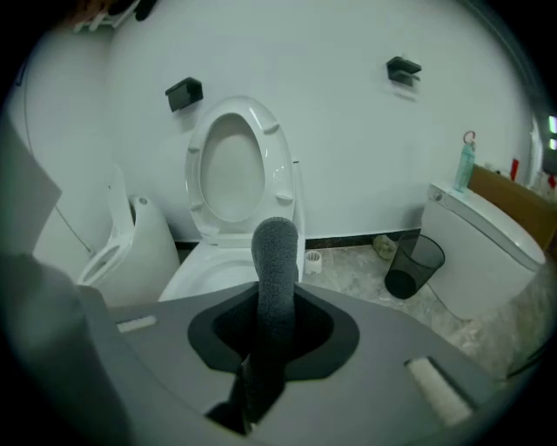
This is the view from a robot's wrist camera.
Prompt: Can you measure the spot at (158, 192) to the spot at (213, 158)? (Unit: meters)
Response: 0.831 m

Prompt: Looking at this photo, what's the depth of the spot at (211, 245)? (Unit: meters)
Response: 0.424 m

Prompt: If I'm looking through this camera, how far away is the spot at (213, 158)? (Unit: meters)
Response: 0.373 m

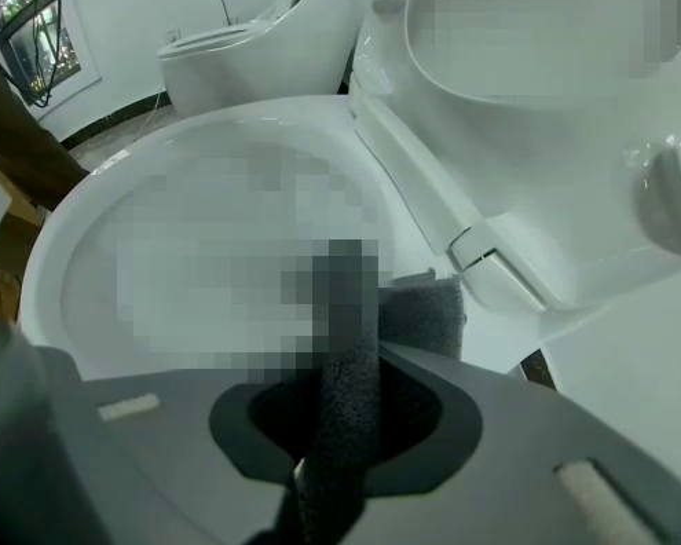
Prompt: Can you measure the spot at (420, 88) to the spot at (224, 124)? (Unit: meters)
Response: 0.225 m

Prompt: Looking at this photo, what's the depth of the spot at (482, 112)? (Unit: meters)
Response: 0.090 m

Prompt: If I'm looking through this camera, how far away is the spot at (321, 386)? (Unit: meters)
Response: 0.088 m

